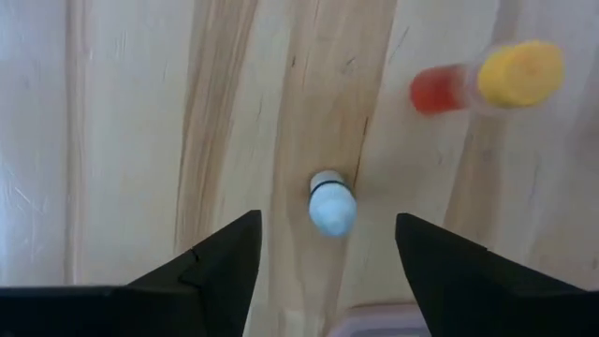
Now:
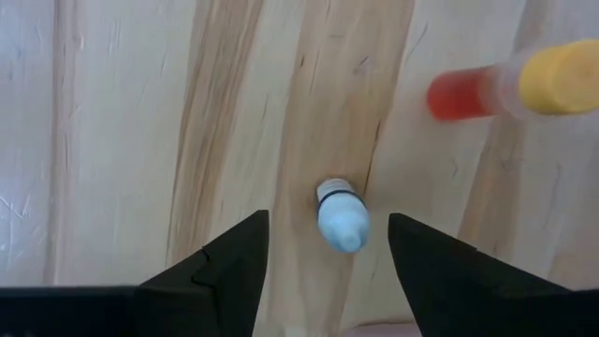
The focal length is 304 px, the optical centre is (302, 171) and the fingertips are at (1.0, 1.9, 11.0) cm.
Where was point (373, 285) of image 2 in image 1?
[368, 270]
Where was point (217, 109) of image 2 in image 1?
[216, 111]
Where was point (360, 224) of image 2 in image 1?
[346, 210]
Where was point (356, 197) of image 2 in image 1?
[344, 186]
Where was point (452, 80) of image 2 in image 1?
[431, 77]
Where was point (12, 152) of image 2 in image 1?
[31, 153]
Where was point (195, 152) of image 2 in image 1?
[197, 150]
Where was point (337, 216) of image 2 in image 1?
[325, 204]
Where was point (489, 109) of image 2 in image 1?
[462, 103]
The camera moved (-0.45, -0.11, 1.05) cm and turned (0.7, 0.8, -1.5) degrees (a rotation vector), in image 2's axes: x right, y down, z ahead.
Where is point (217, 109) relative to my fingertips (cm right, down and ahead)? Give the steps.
Match in image 1: (216, 111)
Lens distortion: small
Without the rotation = (216, 111) rotated by (-0.7, -0.8, 1.5) degrees = (213, 112)
Parallax in x = 213 - 217 = -4 px, too small to triangulate
Estimated depth ~ 12.9 cm
Right of the camera = (x - centre x) * depth / focal length = (217 - 302) * 12.9 / 304 = -3.6 cm
Down from the camera = (y - centre y) * depth / focal length = (109 - 171) * 12.9 / 304 = -2.6 cm
From the fingertips = (right, down, depth) - fingertips = (-3.6, -2.6, 12.9) - (1.0, 1.9, 11.0) = (-4.6, -4.5, 1.9) cm
Is that point where the fingertips would close? no
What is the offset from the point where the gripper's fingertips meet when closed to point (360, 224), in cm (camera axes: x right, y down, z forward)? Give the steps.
Match in image 1: (346, 210)
Lens distortion: small
Without the rotation = (346, 210) rotated by (-0.7, -0.8, 1.5) degrees = (341, 215)
Parallax in x = 341 - 360 = -19 px
Pixels from centre = 341 - 302 = 39 px
Depth = (focal length * move right - pixels from centre * move ahead) / parallax = (304 * (-0.45) - 39 * 1.05) / (-19) = (-136.8 - 40.95) / (-19) = -177.75 / (-19) = 9.4 cm
Right of the camera = (x - centre x) * depth / focal length = (360 - 302) * 9.4 / 304 = 1.8 cm
Down from the camera = (y - centre y) * depth / focal length = (224 - 171) * 9.4 / 304 = 1.6 cm
From the fingertips = (right, down, depth) - fingertips = (1.8, 1.6, 9.4) - (1.0, 1.9, 11.0) = (0.8, -0.3, -1.6) cm
Is that point where the fingertips would close? yes
